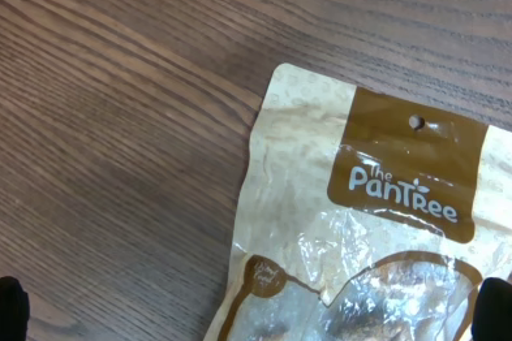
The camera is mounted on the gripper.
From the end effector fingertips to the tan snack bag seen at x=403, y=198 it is 0.128 metres.
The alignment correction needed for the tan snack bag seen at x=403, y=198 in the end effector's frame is 0.075 metres right and 0.034 metres down.
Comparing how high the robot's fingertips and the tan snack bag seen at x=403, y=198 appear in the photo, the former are lower.
